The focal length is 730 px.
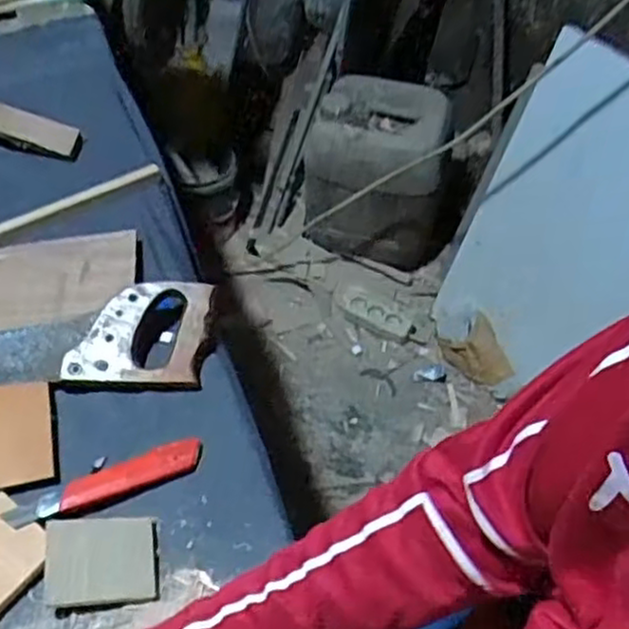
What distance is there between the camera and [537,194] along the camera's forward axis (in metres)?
1.39

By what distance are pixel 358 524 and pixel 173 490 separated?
0.28 metres

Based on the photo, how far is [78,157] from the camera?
35.57 inches

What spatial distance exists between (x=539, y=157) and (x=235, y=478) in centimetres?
91.3

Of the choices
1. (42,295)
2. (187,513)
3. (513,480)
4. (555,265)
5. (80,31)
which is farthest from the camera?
(555,265)

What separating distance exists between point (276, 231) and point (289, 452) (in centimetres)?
52.3

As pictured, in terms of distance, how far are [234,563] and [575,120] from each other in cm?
95.8

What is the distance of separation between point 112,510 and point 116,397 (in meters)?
0.12

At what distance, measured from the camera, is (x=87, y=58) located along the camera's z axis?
0.98 metres

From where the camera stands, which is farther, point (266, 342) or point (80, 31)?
point (266, 342)

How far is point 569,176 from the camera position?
1333 millimetres

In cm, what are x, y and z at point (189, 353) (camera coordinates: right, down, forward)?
(-12.3, 3.9, 70.8)

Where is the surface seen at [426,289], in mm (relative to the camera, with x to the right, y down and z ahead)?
(254, -54, 1684)

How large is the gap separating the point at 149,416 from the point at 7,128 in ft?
1.42

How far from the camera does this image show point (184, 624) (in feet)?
1.45

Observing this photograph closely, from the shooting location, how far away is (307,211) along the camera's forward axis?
1557 mm

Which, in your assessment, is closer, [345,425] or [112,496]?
[112,496]

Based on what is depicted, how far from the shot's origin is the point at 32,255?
2.622 feet

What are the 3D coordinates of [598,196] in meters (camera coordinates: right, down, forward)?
(0.510, -0.209, 1.354)

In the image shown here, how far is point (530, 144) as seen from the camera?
1.29 meters

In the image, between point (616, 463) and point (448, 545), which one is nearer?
point (616, 463)

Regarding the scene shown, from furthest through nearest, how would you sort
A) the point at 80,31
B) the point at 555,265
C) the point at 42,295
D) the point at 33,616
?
the point at 555,265 > the point at 80,31 > the point at 42,295 > the point at 33,616

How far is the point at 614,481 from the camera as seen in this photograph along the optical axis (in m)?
0.30
